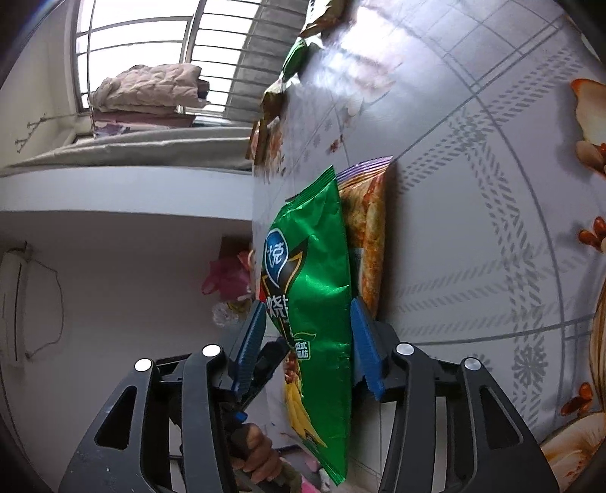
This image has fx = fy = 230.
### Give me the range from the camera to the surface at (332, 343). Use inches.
About 5.4 inches

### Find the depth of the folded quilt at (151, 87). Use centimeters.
About 92.7 centimeters

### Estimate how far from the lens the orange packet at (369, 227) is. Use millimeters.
About 128 millimeters

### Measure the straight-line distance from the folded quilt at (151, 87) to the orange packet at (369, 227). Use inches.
About 64.6 inches

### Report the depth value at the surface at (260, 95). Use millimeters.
About 1722 millimeters

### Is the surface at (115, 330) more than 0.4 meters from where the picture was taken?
Yes

